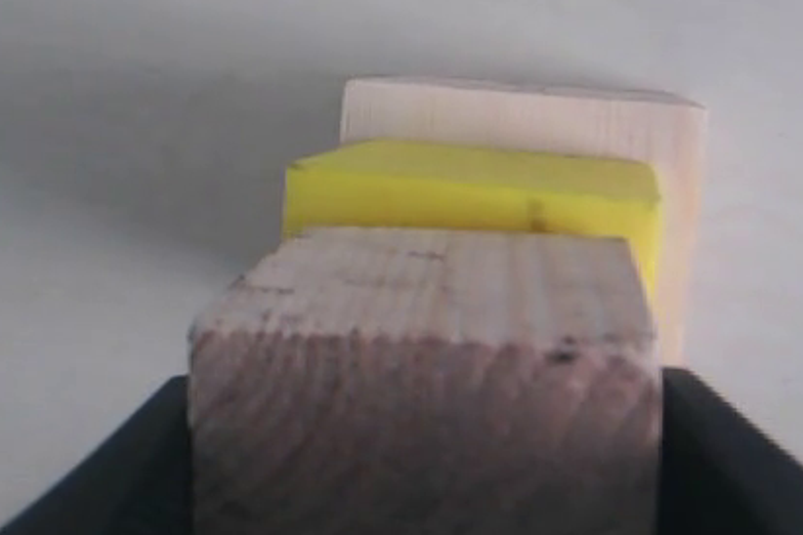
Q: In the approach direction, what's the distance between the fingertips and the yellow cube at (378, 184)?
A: 0.044 meters
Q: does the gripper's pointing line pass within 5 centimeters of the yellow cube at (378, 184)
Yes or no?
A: Yes
